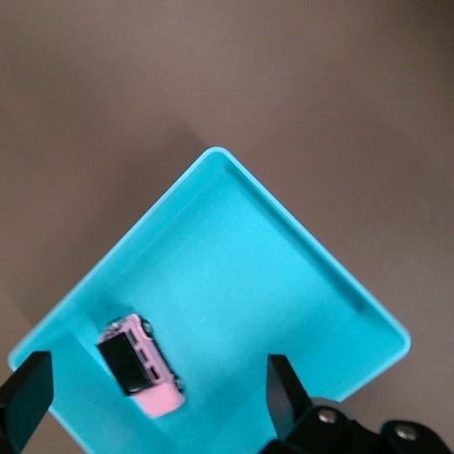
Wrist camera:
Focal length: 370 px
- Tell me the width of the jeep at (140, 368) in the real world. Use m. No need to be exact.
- Somewhere near 0.06 m.
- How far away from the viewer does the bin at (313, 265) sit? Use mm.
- Somewhere near 397 mm.
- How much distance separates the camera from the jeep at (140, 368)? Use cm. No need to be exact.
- It's about 41 cm away.
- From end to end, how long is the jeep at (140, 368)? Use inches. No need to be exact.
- 5 in or so.
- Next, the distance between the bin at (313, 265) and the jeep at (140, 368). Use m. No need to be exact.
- I'd say 0.22 m.
